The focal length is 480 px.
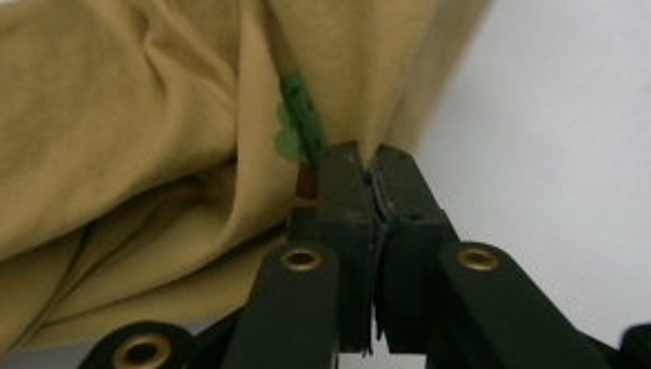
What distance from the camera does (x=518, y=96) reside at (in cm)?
19.3

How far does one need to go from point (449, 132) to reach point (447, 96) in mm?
16

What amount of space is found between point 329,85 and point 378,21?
0.062ft

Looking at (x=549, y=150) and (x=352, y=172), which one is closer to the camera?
(x=352, y=172)

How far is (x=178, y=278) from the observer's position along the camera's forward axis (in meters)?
0.120

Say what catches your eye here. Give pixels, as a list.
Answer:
- tan cloth [127, 112]

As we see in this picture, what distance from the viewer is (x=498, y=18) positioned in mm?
210

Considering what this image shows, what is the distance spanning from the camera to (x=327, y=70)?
0.108 m

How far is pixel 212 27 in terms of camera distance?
0.126m

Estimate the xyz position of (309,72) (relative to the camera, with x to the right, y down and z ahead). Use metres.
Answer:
(-0.004, -0.026, 0.108)

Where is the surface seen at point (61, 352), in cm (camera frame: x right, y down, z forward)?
(-5.8, 3.6, 10.6)

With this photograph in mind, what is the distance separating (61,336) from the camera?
0.103m

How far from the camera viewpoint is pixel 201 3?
0.124 m

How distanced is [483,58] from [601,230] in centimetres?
8.0

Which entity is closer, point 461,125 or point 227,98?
point 227,98

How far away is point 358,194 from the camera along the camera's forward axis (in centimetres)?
8.6

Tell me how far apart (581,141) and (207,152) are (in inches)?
5.82

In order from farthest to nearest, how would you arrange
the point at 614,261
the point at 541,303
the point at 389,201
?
1. the point at 614,261
2. the point at 389,201
3. the point at 541,303
